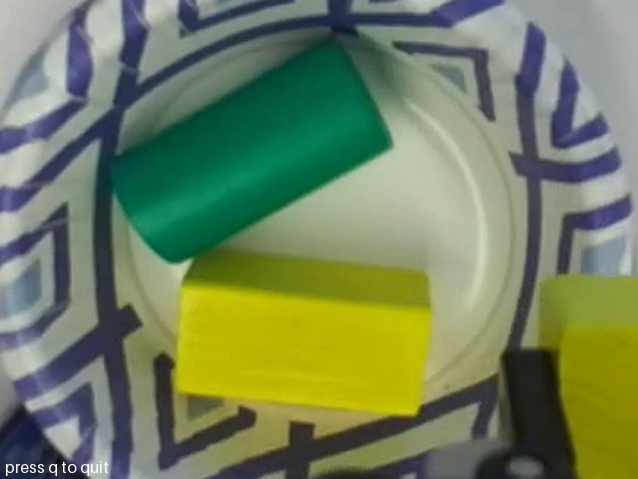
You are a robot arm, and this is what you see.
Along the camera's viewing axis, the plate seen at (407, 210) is 0.28 meters out.
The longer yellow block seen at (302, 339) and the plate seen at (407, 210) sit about 0.05 meters from each other.
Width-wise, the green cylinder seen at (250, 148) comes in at 0.03 meters.
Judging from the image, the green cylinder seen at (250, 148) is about 0.06 meters long.
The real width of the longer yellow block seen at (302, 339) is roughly 0.04 meters.
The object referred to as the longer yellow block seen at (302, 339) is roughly 0.06 meters long.
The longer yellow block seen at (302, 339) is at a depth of 0.26 meters.
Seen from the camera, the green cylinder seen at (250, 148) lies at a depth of 0.25 meters.
